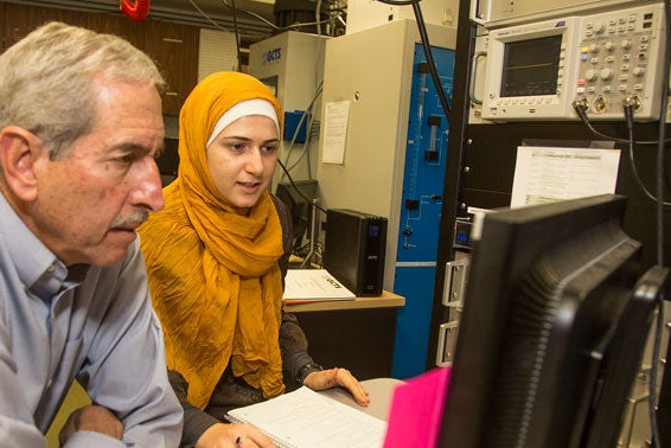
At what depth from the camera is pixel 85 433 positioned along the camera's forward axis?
748 millimetres

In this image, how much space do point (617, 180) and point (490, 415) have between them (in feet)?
2.71

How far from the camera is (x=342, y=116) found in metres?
2.60

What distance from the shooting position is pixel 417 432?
1.46ft

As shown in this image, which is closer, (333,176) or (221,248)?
(221,248)

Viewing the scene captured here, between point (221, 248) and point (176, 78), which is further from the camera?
point (176, 78)

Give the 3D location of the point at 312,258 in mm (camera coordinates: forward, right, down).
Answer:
(2733, -113, 167)

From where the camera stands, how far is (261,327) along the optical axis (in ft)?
4.68

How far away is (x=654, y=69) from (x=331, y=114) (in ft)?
5.83

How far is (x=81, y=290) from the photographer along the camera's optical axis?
83 centimetres

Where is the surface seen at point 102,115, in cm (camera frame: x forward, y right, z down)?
(71, -29, -14)

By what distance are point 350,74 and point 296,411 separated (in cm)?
182

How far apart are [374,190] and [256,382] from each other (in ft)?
3.93

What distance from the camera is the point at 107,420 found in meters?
0.81

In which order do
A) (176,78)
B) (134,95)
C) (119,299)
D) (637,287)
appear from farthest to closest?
1. (176,78)
2. (119,299)
3. (134,95)
4. (637,287)

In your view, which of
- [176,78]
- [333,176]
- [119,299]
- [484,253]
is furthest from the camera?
[176,78]

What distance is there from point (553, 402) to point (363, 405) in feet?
2.55

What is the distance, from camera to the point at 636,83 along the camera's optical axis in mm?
1030

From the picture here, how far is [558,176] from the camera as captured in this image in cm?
115

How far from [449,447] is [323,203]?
2.40 meters

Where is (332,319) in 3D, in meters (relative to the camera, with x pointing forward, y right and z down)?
(2.11, -0.01, 0.35)

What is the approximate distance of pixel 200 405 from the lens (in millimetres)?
1287
